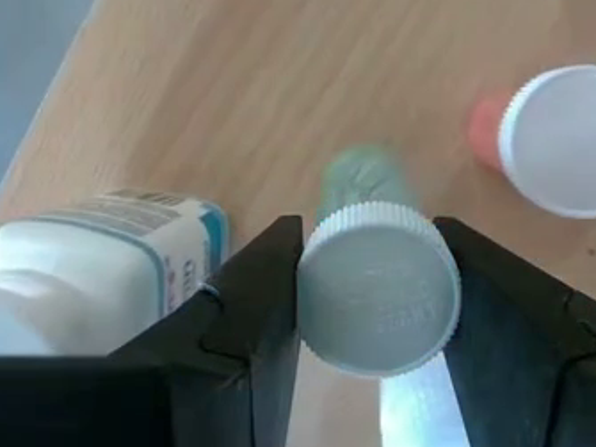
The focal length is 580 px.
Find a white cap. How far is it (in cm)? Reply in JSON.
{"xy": [582, 130], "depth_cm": 9.7}
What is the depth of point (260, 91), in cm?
16.5
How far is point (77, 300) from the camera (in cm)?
9.8
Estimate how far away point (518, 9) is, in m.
0.155
